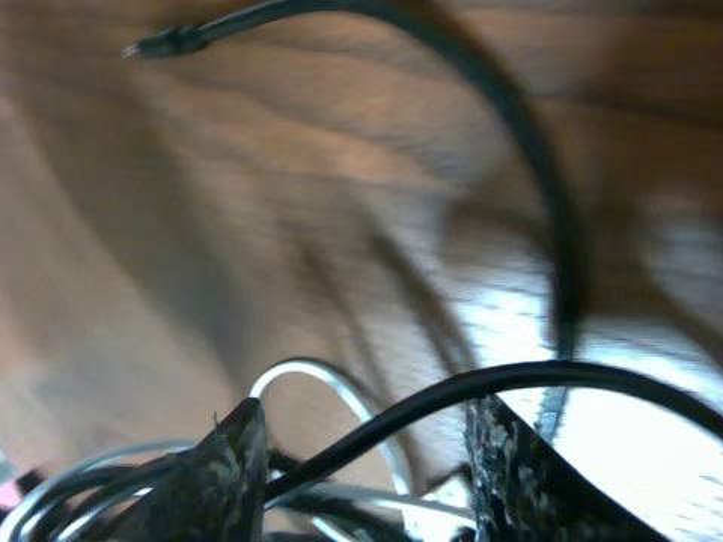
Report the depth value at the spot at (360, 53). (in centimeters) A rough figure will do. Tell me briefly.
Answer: Around 11 cm.
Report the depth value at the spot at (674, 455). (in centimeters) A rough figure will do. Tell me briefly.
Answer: Around 10 cm.
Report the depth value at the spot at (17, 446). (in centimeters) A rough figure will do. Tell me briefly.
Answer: Around 55 cm.
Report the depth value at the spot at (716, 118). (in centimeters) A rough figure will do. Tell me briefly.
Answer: Around 7 cm.
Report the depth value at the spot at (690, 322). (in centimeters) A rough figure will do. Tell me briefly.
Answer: Around 9 cm.
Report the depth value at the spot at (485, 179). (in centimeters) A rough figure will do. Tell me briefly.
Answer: Around 10 cm.
